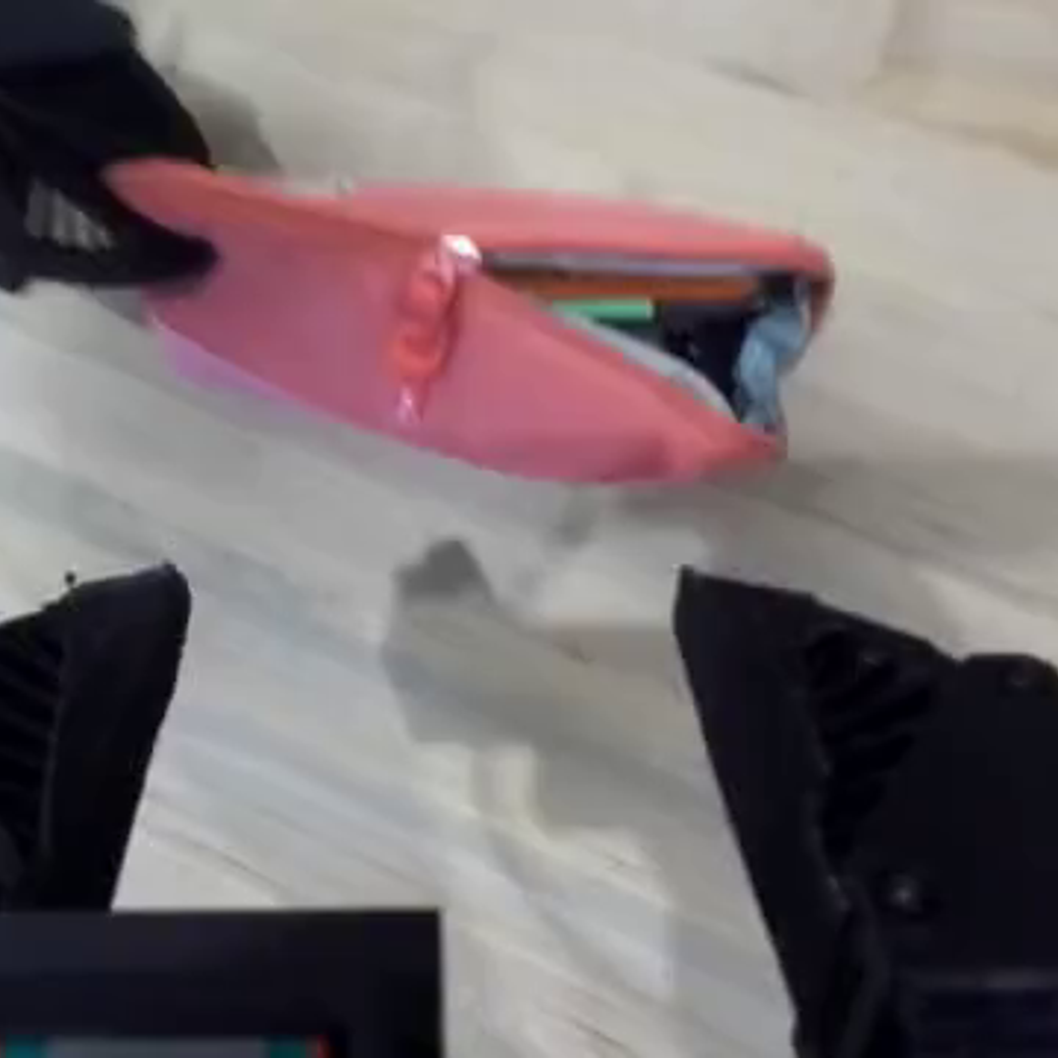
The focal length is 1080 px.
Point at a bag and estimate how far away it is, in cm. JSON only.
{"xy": [559, 336], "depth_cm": 29.8}
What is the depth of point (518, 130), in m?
0.390
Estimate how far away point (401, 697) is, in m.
0.398
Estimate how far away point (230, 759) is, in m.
0.413
